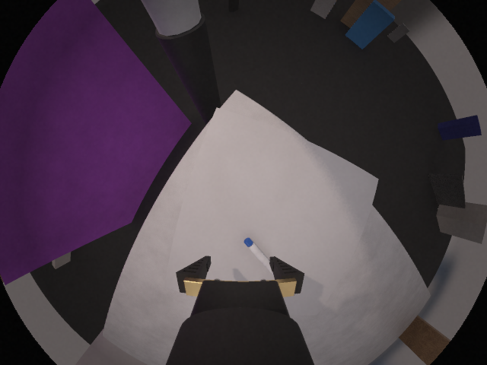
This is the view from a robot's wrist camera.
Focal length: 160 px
Up or down from the gripper's aim in the wrist cam: how far to the spot at [203, 23] in inches?
=> up by 13 inches
What's the distance from my viewpoint to the spot at [203, 23] in inches?
=> roughly 7 inches
Along the approach direction, how far must the gripper still advance to reach the spot at [290, 232] in inches?
=> roughly 2 inches
Am I to the right of the pen at [258, 253], meaning I should slide left?
=> nope
To aim the TCP right at the spot at [290, 232], is that up or down in the image?
=> up
Would you say the spot at [290, 232] is left or right of the gripper?
=> right
Depth estimate for the pen at [258, 253], please. [inches]
=> roughly 8 inches
